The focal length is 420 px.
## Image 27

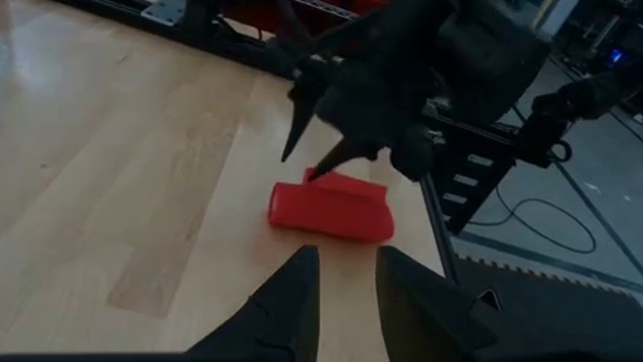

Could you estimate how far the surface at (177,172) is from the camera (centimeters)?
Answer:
41.9
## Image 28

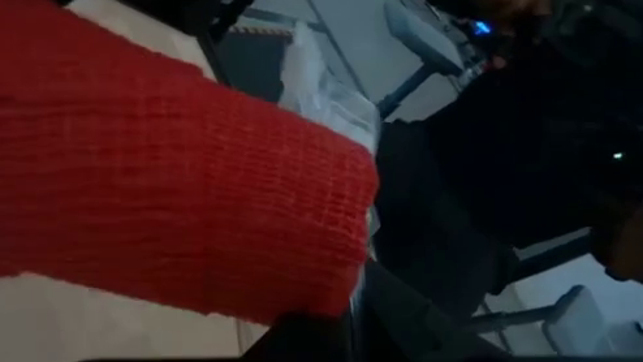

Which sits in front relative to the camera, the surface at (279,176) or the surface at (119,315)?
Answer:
surface at (279,176)
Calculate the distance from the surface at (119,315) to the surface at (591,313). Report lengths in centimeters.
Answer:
90.2
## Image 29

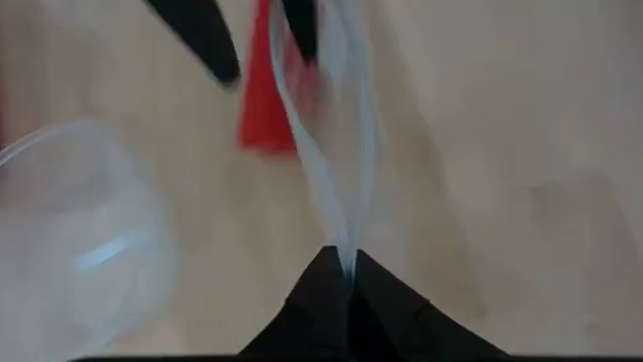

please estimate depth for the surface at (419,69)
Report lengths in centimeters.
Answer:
29.0
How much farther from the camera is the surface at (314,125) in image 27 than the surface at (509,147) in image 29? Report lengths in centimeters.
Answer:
33.0
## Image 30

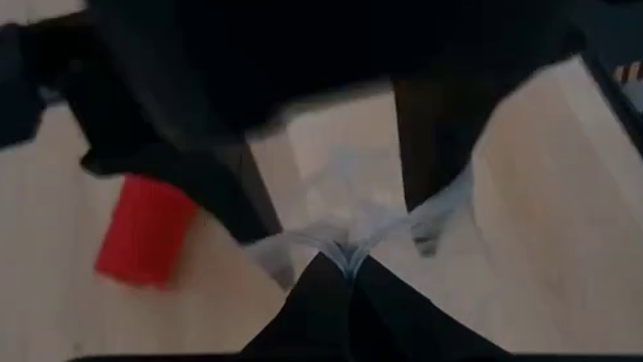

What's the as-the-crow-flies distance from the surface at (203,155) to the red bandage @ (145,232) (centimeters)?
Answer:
13.4
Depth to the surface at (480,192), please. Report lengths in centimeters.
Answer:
28.7
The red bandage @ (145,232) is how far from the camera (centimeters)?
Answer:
21.8
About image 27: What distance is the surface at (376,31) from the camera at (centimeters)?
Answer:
34.2
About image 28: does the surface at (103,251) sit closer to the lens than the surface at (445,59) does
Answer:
Yep.
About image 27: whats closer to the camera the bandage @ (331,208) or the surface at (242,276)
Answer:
surface at (242,276)
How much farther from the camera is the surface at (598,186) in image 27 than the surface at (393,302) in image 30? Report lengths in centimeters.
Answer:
330.8
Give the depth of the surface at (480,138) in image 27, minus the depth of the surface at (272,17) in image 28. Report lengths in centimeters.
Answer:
-162.0
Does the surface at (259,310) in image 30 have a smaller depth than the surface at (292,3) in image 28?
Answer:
Yep.
